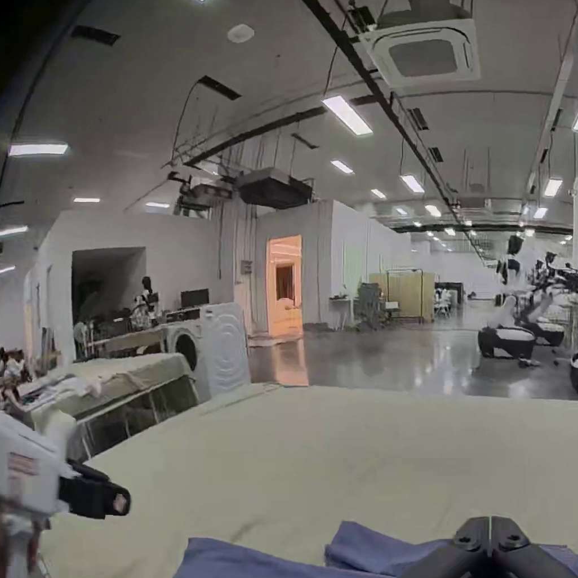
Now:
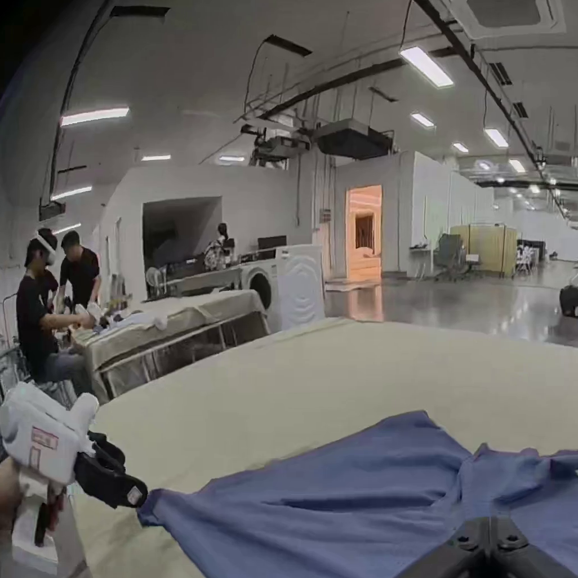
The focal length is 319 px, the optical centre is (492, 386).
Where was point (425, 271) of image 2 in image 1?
[346, 322]
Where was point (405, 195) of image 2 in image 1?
[324, 244]
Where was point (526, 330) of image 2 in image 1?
[449, 376]
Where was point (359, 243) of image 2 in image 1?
[280, 294]
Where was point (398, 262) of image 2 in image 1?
[318, 313]
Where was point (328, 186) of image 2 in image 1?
[249, 237]
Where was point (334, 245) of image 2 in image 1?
[256, 298]
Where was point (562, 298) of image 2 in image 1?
[481, 340]
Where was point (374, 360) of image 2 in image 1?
[306, 428]
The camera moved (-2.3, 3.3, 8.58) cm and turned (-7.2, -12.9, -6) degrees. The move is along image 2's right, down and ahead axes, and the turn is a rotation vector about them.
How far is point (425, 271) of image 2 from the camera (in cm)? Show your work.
In image 1: (346, 322)
Lens distortion: too large to triangulate
Depth ~ 692.7 cm
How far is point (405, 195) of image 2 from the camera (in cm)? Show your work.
In image 1: (324, 244)
Lens distortion: too large to triangulate
Depth ~ 610.7 cm
